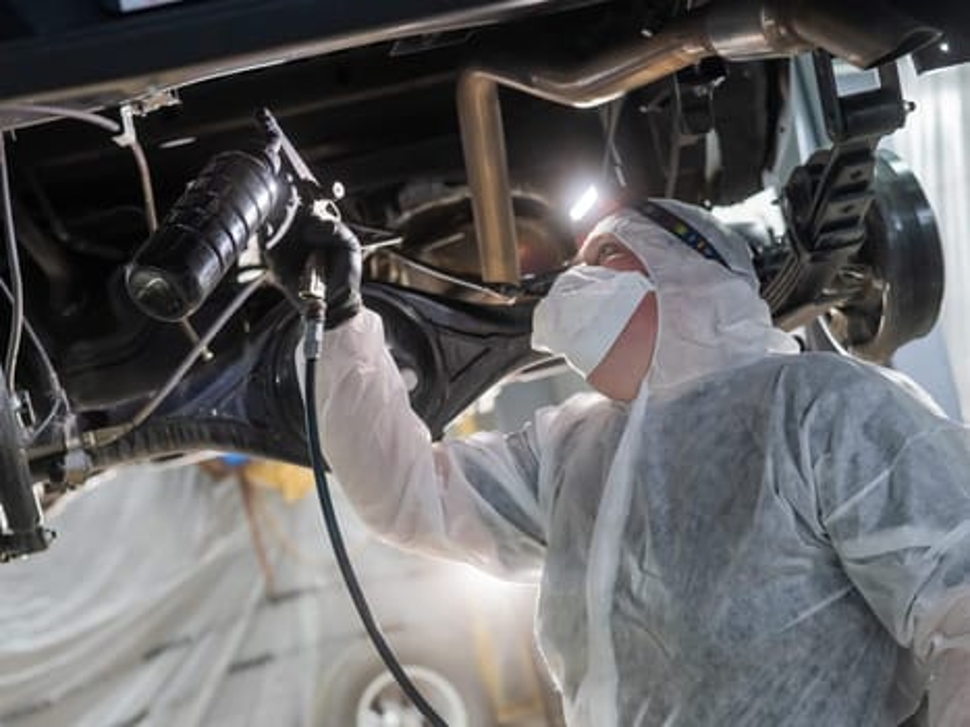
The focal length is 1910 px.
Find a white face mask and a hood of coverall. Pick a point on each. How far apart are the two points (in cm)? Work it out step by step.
White face mask: at (586, 312), depth ≈ 191.7 cm
Hood of coverall: at (698, 298), depth ≈ 194.0 cm
Difference across the image ≈ 11.6 cm
Depth difference = 194.0 - 191.7 = 2.3 cm
Total distance = √(difference across the image² + depth difference²) = √(11.6² + 2.3²) = 11.8 cm
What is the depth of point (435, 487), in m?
2.028
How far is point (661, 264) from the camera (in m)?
1.955
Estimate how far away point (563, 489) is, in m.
2.020
